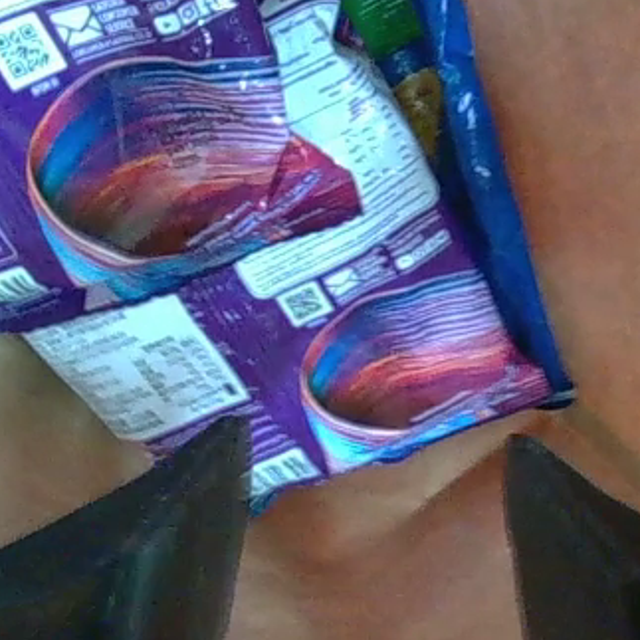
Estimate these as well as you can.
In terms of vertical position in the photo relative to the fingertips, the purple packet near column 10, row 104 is further up.
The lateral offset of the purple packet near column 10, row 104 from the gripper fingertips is 76 mm left.
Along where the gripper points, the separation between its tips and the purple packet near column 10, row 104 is 57 mm.
